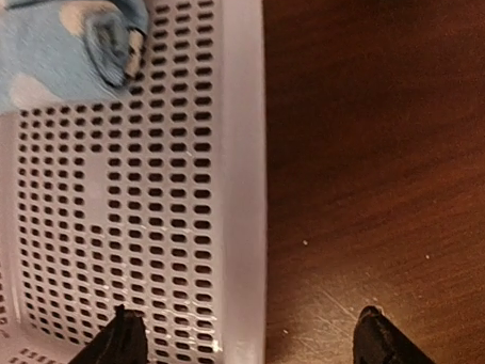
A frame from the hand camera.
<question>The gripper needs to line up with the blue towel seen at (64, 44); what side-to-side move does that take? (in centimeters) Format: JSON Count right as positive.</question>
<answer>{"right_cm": -10.2}</answer>
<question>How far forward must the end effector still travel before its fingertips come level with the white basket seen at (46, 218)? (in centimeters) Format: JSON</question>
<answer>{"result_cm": 14.0}</answer>
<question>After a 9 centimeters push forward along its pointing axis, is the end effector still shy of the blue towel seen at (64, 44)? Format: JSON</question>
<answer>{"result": true}</answer>
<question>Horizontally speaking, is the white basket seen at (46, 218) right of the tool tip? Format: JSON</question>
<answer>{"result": false}</answer>
